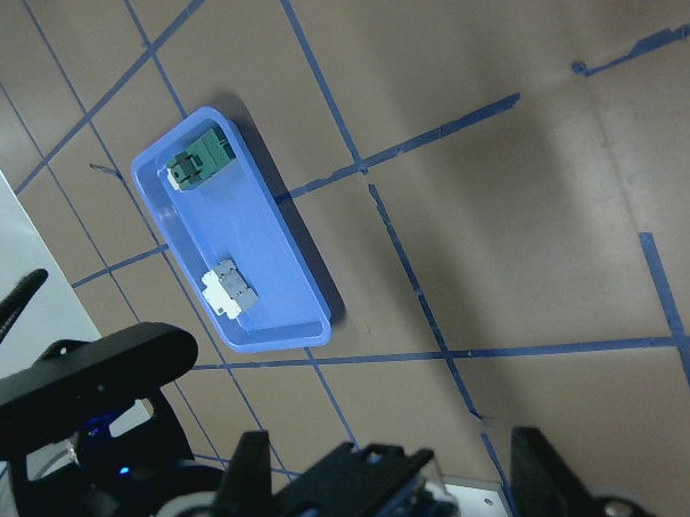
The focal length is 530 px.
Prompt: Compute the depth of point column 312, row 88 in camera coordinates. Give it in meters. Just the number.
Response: 0.557

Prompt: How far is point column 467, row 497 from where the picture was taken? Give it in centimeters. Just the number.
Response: 69.5

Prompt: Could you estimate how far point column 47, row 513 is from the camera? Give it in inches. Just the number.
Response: 9.1

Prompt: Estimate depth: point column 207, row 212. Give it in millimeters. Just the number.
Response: 771

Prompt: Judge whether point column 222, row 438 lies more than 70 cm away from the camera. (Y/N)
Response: Y

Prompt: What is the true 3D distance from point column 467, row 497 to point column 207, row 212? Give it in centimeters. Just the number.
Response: 53.1

